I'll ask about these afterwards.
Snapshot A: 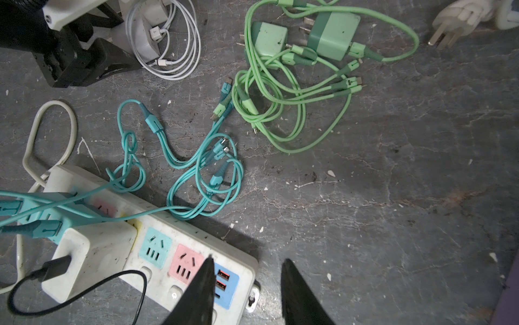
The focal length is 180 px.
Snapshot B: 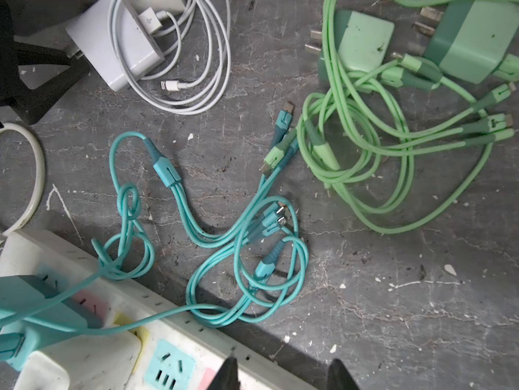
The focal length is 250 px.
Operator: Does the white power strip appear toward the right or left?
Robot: left
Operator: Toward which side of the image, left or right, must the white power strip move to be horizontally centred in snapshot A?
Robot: right
